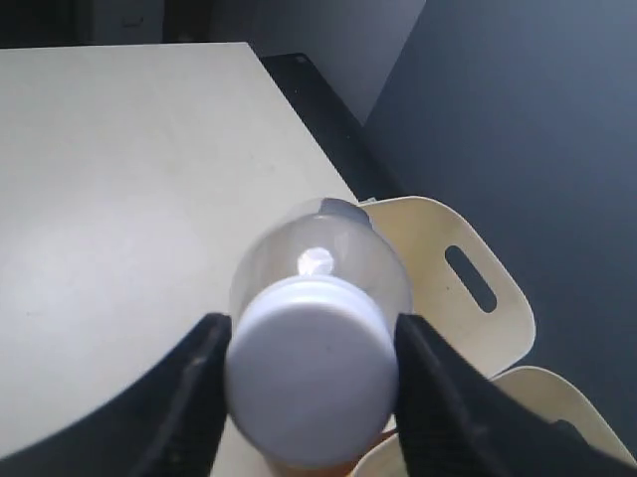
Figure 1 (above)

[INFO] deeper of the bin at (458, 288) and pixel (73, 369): the bin at (458, 288)
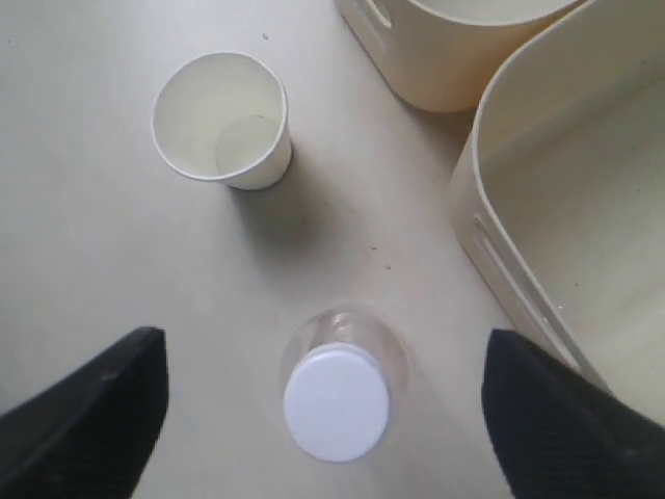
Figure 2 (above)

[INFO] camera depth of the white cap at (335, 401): 184 mm
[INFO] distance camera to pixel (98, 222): 361 mm
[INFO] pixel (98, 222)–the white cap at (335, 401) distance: 250 mm
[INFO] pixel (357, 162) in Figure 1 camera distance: 932 mm
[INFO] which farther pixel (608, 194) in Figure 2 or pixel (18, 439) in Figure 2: pixel (608, 194) in Figure 2
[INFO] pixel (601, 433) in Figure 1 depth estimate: 392 mm
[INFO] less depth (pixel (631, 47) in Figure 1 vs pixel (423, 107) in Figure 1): pixel (631, 47) in Figure 1
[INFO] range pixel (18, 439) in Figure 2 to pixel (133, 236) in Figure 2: 301 mm
